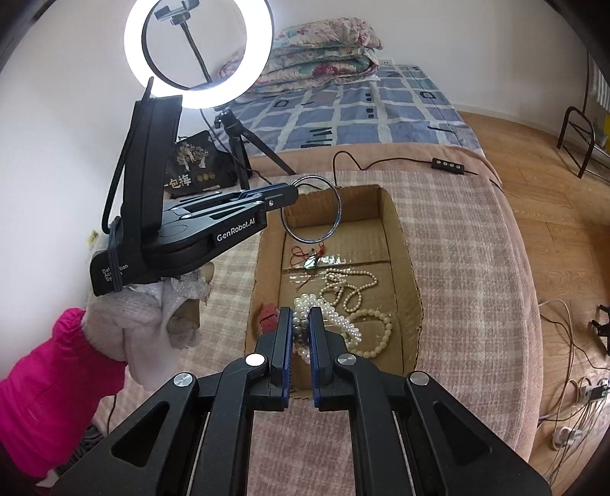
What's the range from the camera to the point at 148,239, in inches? Approx. 4.3 inches
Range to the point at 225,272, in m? Approx. 0.369 metres
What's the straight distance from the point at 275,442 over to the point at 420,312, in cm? Approx. 21.8 centimetres
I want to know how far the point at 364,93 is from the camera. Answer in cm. Approx. 71.0 centimetres
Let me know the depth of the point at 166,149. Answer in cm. Approx. 9.9 centimetres
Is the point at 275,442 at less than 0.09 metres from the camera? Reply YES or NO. NO
